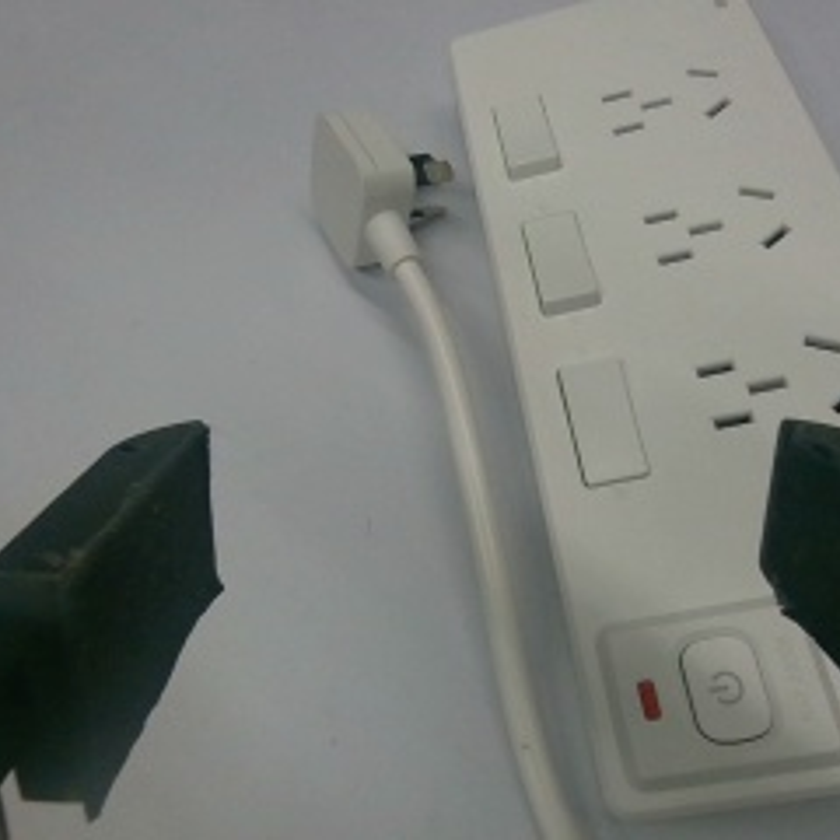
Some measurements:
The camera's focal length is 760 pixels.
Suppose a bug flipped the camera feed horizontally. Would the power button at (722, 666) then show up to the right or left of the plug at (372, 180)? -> left
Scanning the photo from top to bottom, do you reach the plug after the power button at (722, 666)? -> no
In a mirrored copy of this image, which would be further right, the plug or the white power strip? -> the plug
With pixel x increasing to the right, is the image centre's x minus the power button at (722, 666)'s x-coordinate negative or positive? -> negative
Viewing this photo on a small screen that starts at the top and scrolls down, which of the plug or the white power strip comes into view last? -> the white power strip
